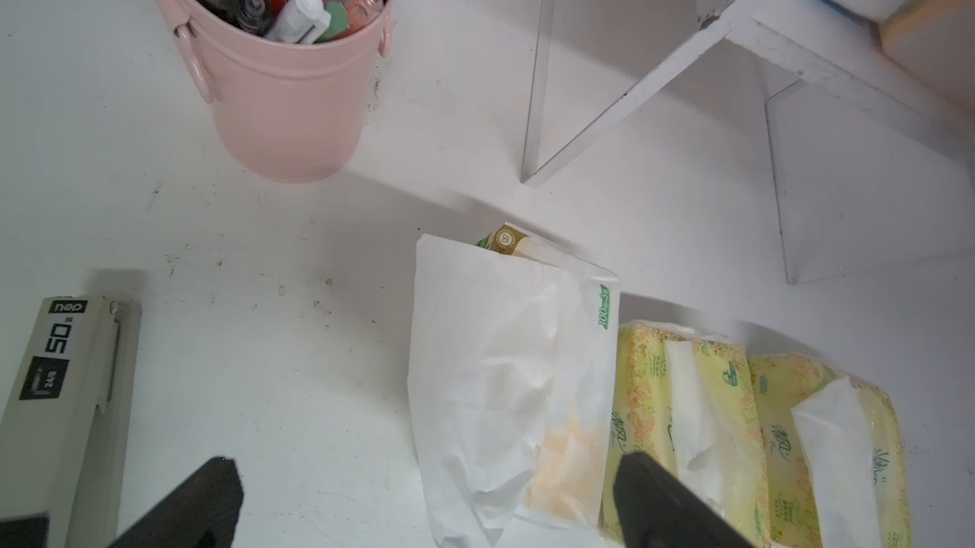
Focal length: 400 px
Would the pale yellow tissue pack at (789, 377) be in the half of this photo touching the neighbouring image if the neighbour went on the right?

yes

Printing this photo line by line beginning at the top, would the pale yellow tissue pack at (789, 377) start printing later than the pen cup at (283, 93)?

yes

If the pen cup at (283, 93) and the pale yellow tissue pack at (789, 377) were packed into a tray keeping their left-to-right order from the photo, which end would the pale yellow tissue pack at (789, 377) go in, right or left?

right

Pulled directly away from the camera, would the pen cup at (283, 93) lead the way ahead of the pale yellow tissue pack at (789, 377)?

no

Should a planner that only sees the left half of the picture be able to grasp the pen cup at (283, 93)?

yes

